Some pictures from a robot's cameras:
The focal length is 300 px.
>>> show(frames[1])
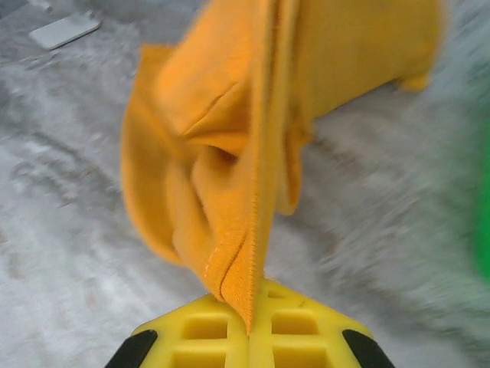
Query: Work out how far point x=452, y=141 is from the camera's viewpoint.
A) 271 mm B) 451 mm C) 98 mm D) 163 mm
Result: B
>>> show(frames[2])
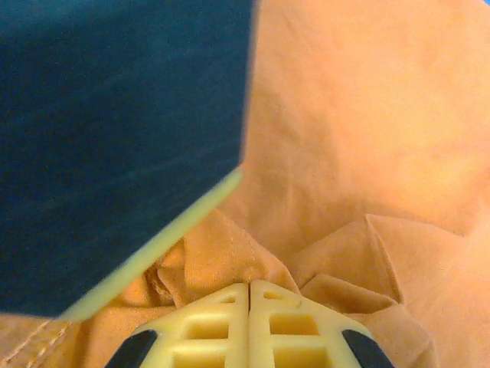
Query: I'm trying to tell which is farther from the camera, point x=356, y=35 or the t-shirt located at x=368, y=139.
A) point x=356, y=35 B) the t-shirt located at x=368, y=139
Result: A
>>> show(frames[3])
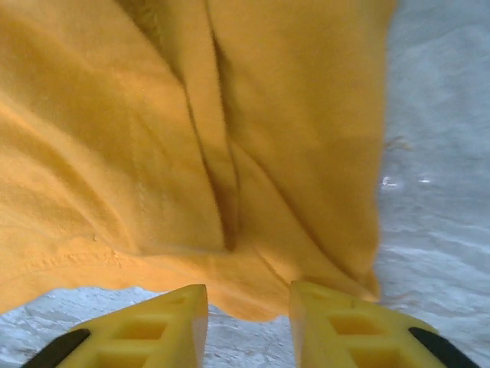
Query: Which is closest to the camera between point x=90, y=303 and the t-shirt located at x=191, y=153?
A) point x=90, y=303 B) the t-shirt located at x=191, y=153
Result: B
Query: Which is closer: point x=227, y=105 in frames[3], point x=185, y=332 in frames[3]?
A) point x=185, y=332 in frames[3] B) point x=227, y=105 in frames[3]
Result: A
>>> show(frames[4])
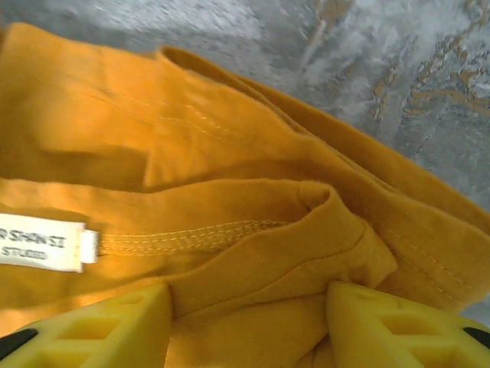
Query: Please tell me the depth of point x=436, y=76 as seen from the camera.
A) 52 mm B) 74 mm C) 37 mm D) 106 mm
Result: D
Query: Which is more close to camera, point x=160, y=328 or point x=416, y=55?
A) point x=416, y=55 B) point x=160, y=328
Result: B
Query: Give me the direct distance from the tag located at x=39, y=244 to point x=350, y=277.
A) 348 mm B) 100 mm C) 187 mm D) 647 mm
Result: B
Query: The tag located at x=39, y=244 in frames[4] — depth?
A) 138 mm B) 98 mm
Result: B
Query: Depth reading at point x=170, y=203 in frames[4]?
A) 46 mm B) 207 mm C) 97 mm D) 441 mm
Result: C
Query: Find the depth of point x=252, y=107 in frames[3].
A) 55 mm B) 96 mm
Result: B
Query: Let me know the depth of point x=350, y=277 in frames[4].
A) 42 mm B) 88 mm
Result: B
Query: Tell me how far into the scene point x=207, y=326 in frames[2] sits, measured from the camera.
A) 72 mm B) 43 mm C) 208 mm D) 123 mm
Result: A
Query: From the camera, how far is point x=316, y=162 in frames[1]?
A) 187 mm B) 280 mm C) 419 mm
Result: C
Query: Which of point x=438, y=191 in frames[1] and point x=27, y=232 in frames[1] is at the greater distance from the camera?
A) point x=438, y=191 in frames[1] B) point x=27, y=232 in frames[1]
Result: A
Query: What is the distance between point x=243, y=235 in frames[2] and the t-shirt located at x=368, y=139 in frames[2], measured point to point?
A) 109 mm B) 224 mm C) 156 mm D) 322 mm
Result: A
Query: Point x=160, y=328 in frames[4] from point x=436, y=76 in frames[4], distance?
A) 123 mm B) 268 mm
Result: A
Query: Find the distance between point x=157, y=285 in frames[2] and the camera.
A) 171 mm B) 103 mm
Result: B
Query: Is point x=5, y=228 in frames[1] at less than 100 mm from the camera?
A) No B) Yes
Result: A
